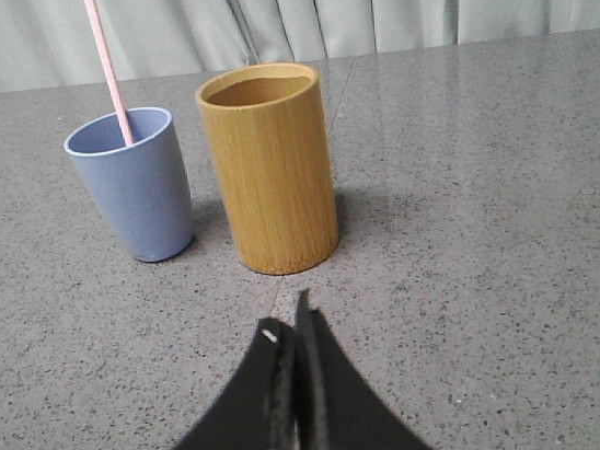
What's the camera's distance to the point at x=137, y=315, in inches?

14.9 in

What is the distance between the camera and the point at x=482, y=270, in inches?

14.3 in

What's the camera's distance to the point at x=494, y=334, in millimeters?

317 mm

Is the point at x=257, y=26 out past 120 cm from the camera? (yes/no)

no

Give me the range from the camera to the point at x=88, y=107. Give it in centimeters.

76.9 cm

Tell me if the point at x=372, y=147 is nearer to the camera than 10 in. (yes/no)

no

